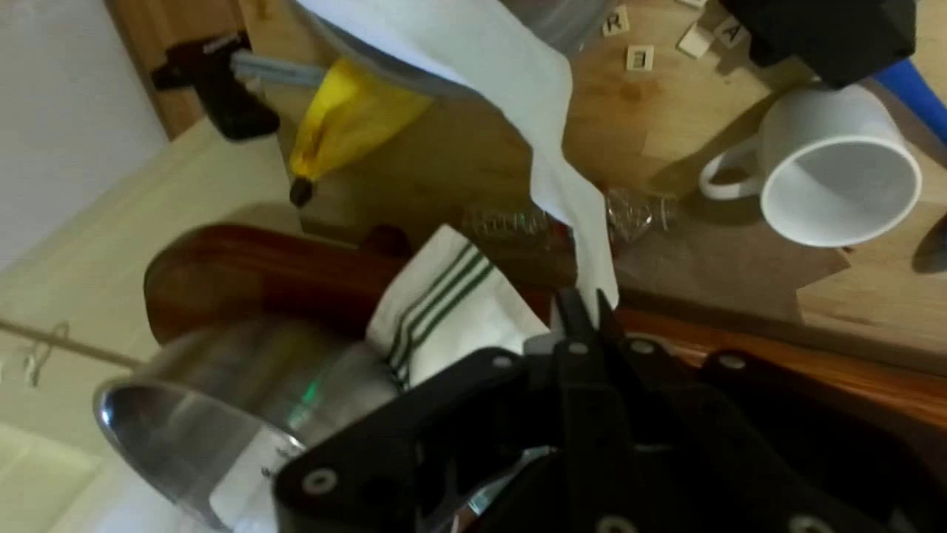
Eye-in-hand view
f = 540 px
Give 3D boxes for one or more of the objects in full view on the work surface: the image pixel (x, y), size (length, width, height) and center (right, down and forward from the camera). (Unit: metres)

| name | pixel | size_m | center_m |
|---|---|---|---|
| white mug | [829, 168] | [0.108, 0.080, 0.095] | [0.220, -0.077, 0.362] |

